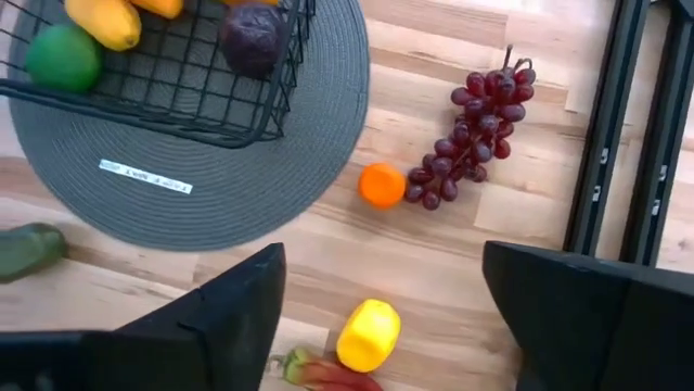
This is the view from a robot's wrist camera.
0.022 m: is the small orange fruit at [381, 186] wider than that?

yes

please estimate depth for the small orange fruit at [381, 186]
(Unit: m) Tell me briefly.

The small orange fruit at [381, 186] has a depth from the camera of 0.322 m.

